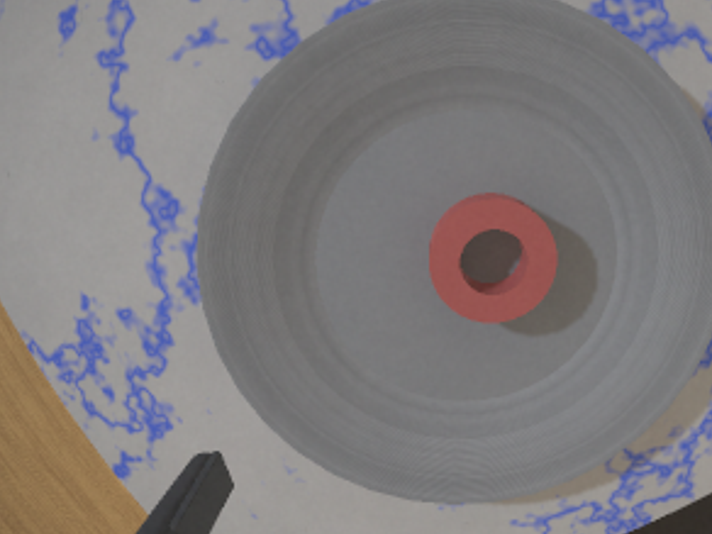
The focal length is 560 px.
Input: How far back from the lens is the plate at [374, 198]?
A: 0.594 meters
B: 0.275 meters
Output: B
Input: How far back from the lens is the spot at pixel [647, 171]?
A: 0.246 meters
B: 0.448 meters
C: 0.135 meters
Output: A
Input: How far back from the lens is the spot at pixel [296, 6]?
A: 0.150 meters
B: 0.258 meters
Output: B
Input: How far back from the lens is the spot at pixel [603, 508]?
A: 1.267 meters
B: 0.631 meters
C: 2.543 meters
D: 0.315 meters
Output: D
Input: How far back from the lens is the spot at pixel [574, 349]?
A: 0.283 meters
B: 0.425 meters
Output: A
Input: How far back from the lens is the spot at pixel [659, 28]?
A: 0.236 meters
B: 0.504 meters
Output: A
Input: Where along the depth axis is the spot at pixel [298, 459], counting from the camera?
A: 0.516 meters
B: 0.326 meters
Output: B
